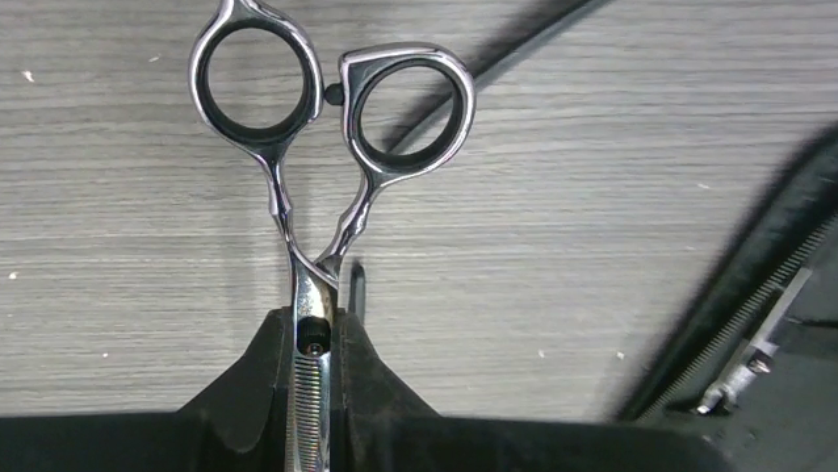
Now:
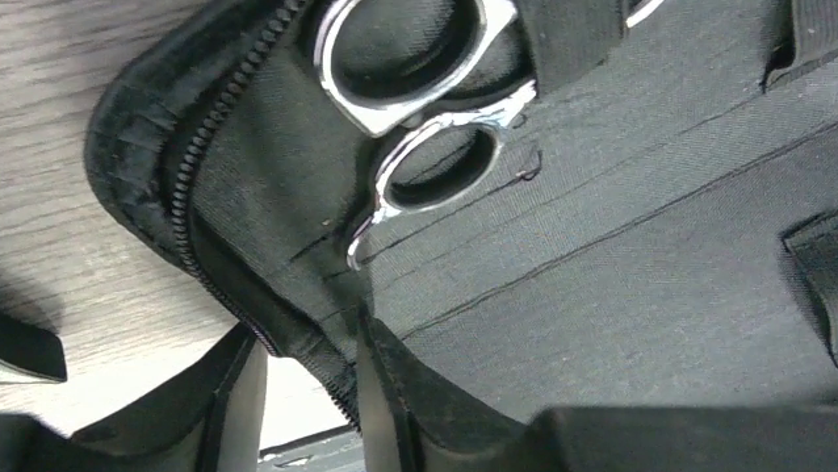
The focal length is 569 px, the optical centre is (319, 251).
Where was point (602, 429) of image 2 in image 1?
on the gripper
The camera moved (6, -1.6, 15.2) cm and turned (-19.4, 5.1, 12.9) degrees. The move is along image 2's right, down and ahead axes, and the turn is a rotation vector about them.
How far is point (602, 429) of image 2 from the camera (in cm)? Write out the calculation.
Same point in image 1: it moves with the camera, so can't triangulate
Depth ≈ 3.3 cm
